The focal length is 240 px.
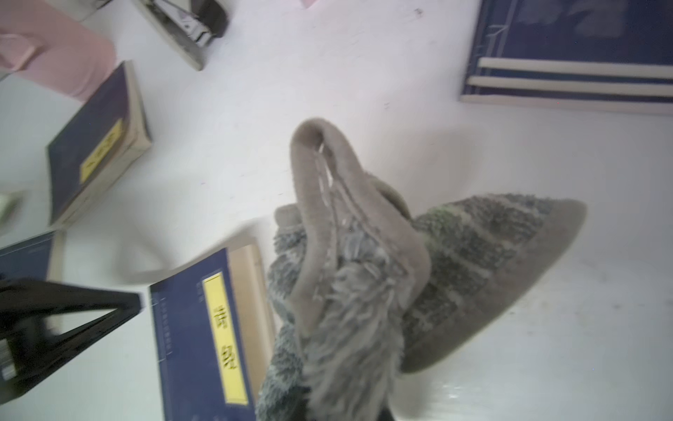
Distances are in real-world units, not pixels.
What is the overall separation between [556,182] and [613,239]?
0.040 meters

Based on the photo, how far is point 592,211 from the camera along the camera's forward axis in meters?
0.137

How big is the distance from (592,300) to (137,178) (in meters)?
0.395

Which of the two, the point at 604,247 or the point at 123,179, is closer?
the point at 604,247

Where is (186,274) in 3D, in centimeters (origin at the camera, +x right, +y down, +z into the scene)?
(-14.1, 5.7, 22.1)

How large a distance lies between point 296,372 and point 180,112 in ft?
0.913

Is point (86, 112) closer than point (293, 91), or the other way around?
point (293, 91)

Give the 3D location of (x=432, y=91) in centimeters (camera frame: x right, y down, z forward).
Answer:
(7.0, -8.0, 17.2)

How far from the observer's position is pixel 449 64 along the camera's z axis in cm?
17.0

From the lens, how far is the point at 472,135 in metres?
0.161

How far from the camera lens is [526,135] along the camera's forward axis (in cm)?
15.2

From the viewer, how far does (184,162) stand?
9.48 inches

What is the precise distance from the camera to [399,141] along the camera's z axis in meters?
0.175

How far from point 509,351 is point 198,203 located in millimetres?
268

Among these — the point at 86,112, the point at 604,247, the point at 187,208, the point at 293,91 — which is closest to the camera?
the point at 604,247

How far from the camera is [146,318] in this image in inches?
9.25

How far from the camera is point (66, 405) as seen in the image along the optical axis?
0.863 ft
